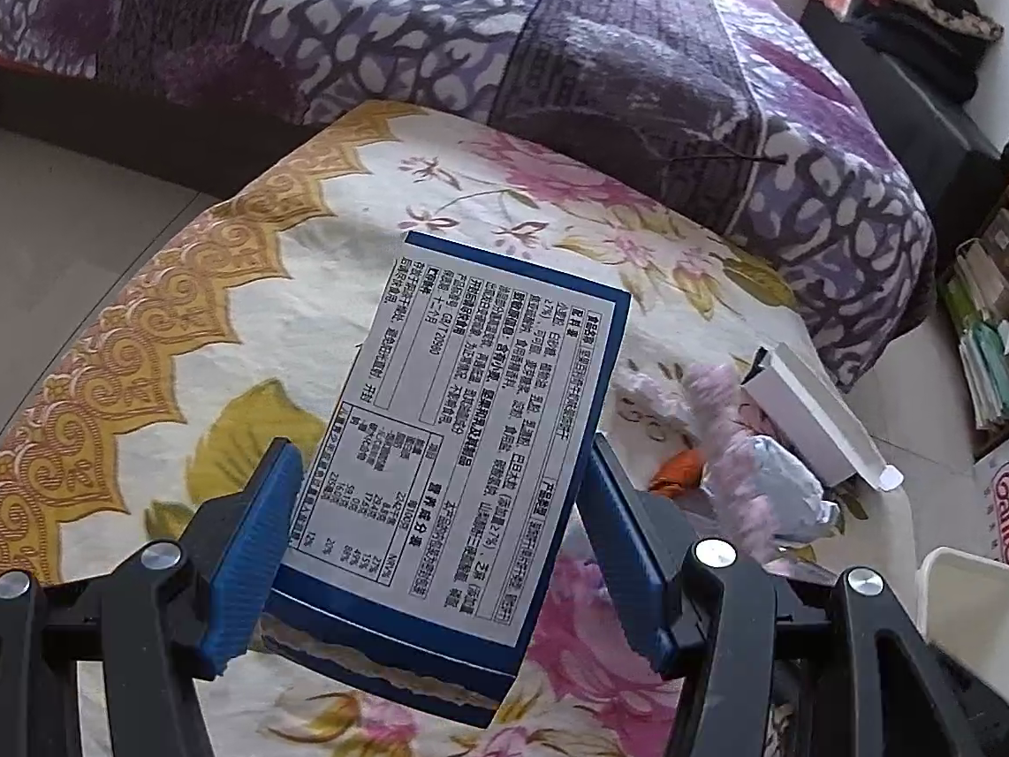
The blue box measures 2 in across.
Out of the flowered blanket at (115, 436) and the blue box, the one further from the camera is the flowered blanket.
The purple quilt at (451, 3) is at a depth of 20 in.
